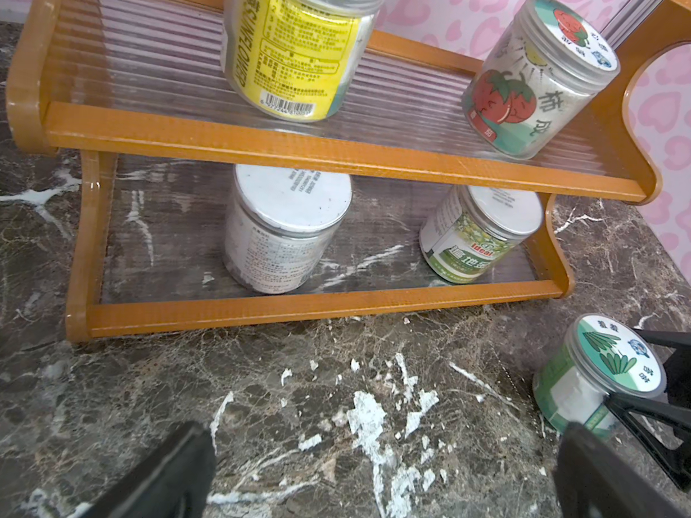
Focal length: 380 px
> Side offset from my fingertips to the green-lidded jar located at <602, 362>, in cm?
Right: 19.7 cm
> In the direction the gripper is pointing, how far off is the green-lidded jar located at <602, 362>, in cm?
18.7 cm
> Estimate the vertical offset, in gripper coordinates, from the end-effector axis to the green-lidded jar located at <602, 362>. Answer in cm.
Down: 16.6 cm
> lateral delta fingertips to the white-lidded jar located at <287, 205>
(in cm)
Left: 6.3 cm
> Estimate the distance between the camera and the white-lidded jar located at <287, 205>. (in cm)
25.0 cm
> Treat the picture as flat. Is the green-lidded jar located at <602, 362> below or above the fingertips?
Above
